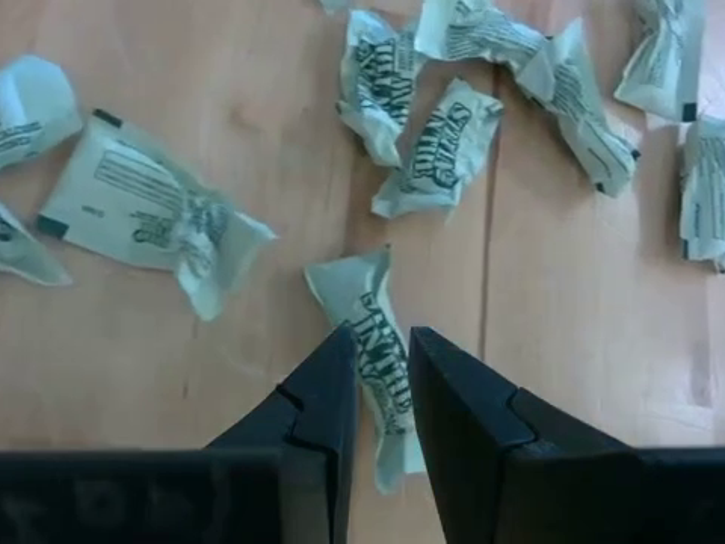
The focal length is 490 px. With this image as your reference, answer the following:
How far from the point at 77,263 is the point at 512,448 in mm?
106

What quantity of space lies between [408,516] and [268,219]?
3.41 inches

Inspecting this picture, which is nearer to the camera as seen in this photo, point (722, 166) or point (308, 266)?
point (308, 266)

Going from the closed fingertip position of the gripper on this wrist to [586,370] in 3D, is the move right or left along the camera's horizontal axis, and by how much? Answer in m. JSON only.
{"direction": "right", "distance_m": 0.062}

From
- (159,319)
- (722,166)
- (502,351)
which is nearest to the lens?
(159,319)

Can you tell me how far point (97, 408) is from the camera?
11.3 cm

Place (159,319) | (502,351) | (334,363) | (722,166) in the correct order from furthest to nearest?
(722,166) → (502,351) → (159,319) → (334,363)

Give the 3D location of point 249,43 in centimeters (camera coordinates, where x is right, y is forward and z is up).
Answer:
(-3.2, 13.9, 6.5)

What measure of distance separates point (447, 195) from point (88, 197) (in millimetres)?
90

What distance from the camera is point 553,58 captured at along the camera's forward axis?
0.151 meters

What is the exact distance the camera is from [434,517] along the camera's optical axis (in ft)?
0.432

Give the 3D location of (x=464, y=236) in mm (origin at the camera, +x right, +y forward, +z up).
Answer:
(30, 148, 11)

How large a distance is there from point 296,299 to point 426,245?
0.041m

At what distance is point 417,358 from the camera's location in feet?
0.330

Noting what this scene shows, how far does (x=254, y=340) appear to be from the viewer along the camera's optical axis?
0.412ft

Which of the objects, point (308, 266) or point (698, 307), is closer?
point (308, 266)

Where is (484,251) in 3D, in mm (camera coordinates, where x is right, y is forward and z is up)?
(36, 149, 6)

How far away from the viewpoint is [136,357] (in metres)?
0.117

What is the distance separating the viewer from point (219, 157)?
0.131m

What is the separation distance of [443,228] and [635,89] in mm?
90

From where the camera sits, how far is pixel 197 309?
4.49 inches

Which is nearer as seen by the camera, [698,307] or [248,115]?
[248,115]

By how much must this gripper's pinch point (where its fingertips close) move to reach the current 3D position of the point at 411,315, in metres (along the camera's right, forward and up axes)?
(0.007, 0.029, 0.006)

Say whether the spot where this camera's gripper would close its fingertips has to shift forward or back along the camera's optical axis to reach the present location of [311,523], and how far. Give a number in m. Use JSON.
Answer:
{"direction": "back", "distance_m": 0.071}

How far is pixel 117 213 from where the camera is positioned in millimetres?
118

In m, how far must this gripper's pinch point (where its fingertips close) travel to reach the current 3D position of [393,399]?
0.019

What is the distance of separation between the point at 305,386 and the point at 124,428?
0.209 feet
